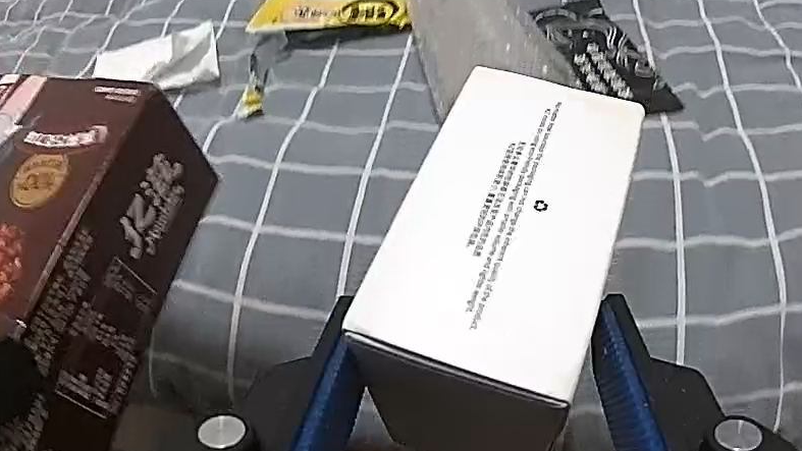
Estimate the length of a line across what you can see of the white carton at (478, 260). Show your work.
Physical span: about 4.0 cm
Edge pixels: (386, 233), (602, 298)
Span in the image = sqrt((602 - 386)^2 + (298 - 233)^2) = 226 px
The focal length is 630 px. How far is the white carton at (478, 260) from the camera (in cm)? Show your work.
Depth = focal length * physical span / span in the image = 630 * 4.0 / 226 = 11.2 cm
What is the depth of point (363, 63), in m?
0.378
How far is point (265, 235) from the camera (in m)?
0.281
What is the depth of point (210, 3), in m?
0.443
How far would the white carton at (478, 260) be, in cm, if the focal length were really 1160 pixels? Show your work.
Depth = focal length * physical span / span in the image = 1160 * 4.0 / 226 = 20.5 cm
